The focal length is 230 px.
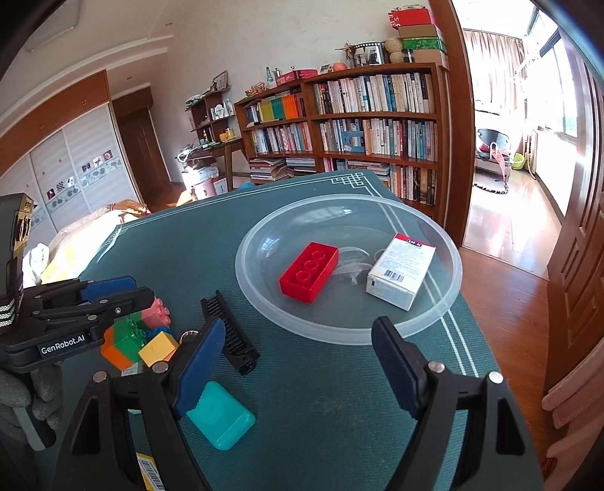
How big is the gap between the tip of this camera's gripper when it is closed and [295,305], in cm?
8.4

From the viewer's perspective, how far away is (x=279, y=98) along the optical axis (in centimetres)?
142.2

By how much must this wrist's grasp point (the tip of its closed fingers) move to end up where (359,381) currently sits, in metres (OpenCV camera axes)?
(0.045, 0.054, 0.020)

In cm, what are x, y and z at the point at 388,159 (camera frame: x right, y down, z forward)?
(49.4, -53.7, 111.9)

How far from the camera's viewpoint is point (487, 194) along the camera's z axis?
184.3 cm

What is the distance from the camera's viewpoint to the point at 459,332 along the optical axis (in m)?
0.159

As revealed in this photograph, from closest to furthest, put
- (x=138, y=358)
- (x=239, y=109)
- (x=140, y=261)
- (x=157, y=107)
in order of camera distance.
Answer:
(x=138, y=358)
(x=140, y=261)
(x=239, y=109)
(x=157, y=107)

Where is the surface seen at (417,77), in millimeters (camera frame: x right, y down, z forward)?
(577, -865, 748)

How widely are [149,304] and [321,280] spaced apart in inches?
6.12

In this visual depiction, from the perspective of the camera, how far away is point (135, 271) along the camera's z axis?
1.134 ft

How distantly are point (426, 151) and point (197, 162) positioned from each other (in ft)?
8.409

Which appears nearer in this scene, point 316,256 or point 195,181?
point 316,256

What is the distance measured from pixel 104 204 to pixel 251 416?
3746 mm

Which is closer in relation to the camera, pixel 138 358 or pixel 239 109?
pixel 138 358

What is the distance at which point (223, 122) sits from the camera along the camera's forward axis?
212.8 centimetres

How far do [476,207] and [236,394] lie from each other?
238.8 cm

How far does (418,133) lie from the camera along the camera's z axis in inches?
36.98

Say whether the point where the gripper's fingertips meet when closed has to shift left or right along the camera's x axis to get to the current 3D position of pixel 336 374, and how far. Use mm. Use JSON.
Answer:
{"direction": "right", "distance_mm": 29}

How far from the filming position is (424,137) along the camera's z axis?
0.929 meters

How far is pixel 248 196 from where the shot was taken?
49.9 centimetres

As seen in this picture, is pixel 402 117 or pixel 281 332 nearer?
pixel 281 332

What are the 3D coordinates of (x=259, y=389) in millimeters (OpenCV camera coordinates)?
(-30, 103, 160)

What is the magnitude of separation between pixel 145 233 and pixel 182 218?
0.365 ft

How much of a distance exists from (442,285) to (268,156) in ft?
5.936

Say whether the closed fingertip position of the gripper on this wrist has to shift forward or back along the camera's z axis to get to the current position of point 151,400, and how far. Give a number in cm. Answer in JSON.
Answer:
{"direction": "back", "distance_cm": 7.7}

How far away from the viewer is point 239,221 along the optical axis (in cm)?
40.5

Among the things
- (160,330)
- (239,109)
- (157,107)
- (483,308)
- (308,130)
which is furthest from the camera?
(157,107)
